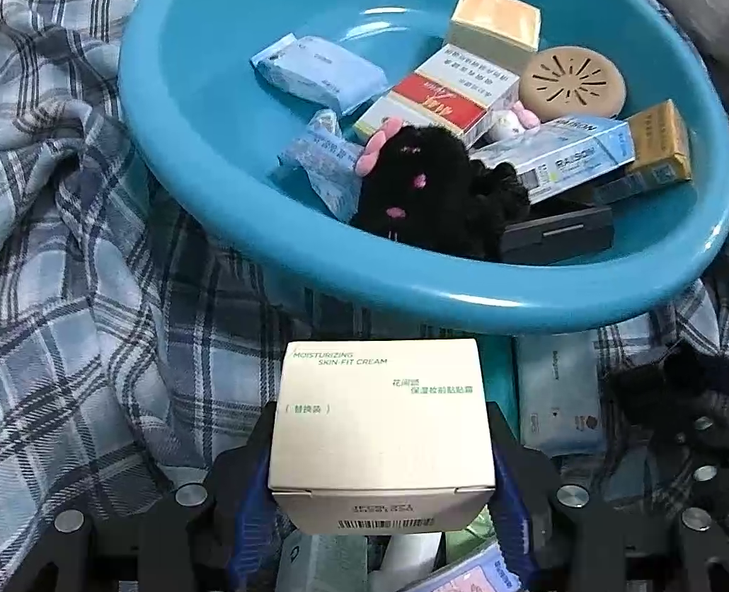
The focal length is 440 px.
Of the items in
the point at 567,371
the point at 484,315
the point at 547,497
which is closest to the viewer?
the point at 547,497

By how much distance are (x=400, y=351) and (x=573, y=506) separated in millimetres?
58

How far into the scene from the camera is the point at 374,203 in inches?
7.56

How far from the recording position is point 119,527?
6.9 centimetres

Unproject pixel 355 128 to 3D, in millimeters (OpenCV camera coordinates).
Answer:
(-5, -96, 237)

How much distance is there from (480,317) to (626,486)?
12.0 centimetres

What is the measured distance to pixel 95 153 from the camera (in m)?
0.164

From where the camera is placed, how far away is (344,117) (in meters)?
0.252

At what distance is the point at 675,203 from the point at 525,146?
0.086 meters

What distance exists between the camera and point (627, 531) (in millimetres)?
64

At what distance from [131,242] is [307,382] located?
0.459 ft

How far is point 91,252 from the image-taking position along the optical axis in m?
0.166

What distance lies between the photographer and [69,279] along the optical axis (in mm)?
176

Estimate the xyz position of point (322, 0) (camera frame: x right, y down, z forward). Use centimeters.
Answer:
(-3.3, -22.3, 27.4)

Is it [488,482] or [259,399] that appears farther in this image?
[259,399]

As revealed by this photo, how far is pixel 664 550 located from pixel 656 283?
4.08 inches

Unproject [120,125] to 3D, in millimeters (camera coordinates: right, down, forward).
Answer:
(-122, -85, 181)

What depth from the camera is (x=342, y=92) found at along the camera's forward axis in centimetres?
23.3

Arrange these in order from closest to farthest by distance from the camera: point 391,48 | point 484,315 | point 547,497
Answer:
point 547,497, point 484,315, point 391,48

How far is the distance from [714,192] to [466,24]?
17.7cm

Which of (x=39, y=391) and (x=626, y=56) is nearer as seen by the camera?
(x=39, y=391)

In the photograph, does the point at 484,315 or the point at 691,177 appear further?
the point at 691,177

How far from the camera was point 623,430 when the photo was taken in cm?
17.4
